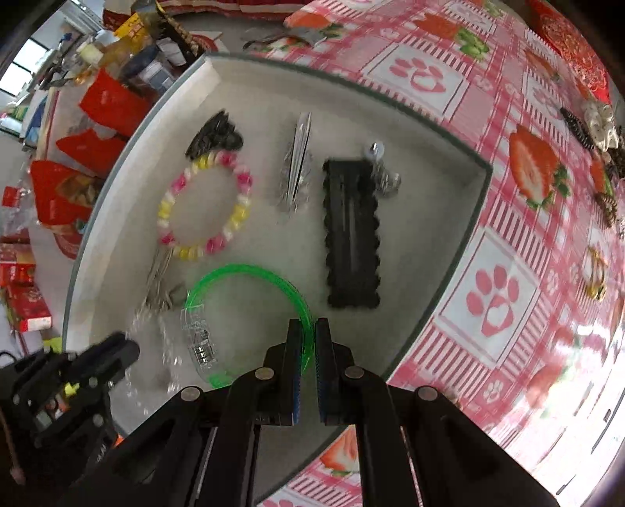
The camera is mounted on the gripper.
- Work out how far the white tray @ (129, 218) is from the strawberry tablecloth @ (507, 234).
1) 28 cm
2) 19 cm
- 1)
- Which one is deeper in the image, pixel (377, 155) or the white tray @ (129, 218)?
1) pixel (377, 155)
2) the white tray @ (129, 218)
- 2)
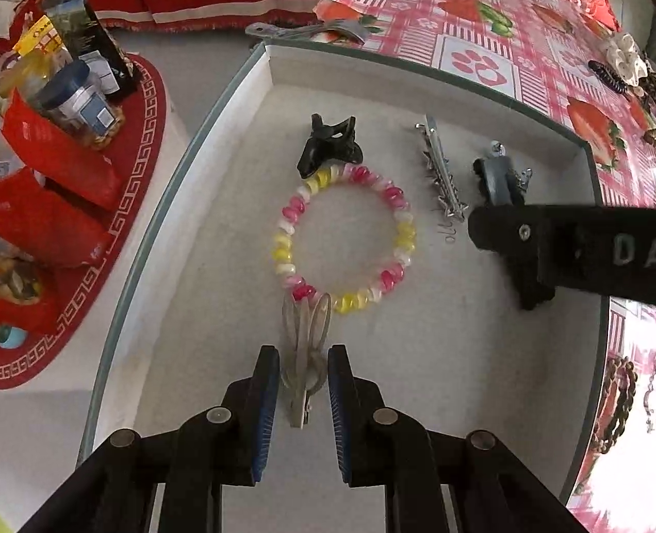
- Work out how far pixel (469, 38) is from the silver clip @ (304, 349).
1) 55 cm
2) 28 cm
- 2)
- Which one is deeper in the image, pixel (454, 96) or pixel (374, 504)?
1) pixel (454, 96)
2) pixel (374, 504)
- 1)
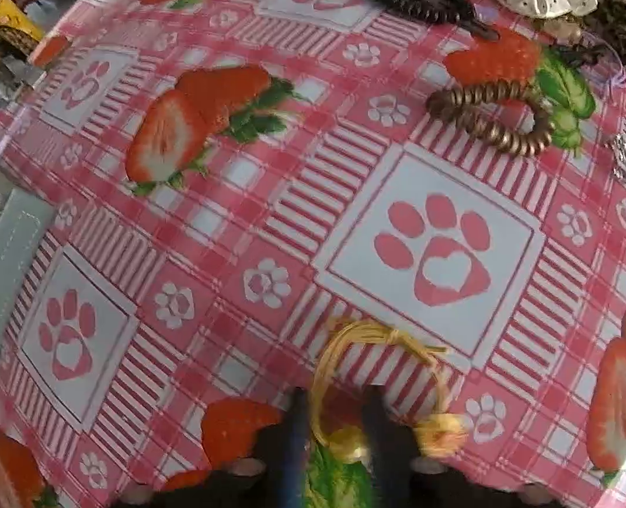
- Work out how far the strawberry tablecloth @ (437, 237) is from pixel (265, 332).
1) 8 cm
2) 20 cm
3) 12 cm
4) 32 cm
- 1)
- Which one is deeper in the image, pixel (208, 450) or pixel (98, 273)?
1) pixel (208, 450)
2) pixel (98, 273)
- 2)
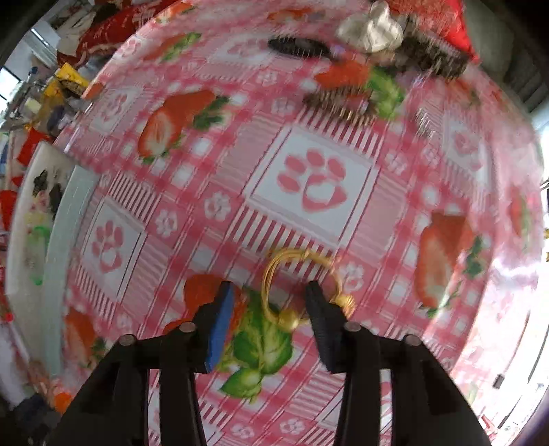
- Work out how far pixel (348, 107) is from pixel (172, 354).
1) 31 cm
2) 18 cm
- 2)
